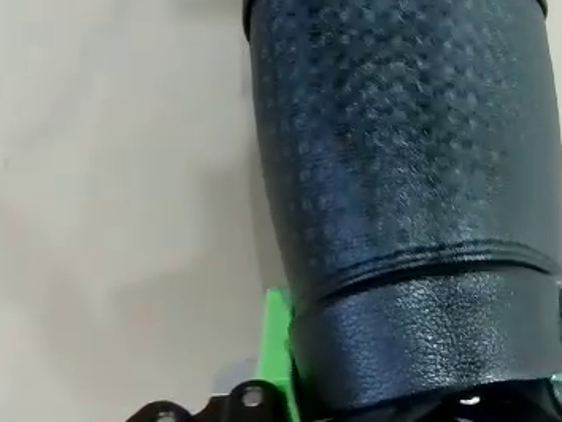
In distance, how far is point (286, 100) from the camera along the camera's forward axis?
0.384 ft

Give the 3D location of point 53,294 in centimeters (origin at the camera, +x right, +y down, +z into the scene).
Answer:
(-7.7, 2.9, 18.5)

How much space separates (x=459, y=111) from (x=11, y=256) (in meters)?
0.149

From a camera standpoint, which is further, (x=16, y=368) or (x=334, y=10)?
(x=16, y=368)

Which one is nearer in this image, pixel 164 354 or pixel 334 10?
pixel 334 10

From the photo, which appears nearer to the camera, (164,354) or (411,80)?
(411,80)

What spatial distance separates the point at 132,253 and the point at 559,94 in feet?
0.487

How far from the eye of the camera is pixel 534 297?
0.333ft

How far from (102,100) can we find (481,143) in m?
0.112

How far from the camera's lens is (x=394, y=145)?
0.349ft

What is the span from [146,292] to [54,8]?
0.095 metres

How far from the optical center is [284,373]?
0.386 ft

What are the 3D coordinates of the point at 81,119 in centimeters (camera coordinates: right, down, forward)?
(-6.1, -2.7, 16.7)

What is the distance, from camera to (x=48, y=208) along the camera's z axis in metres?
0.175

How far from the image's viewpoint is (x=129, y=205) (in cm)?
17.6

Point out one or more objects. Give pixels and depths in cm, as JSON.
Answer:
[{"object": "shoe", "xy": [404, 86], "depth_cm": 10.7}]

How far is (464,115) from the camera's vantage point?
10.6 centimetres

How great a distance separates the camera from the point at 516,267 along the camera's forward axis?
103mm
